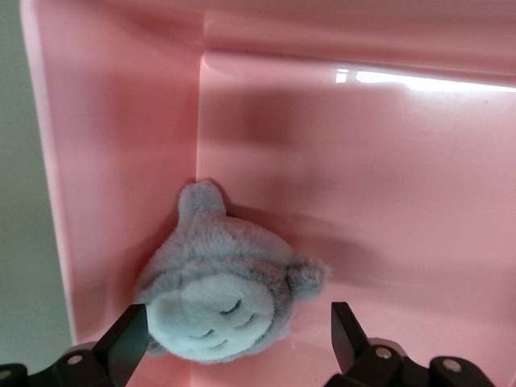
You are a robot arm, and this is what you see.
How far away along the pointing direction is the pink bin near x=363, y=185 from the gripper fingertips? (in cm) 2.0 cm.
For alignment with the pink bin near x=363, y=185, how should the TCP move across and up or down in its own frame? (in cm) Right 7.0 cm, up 6.3 cm.
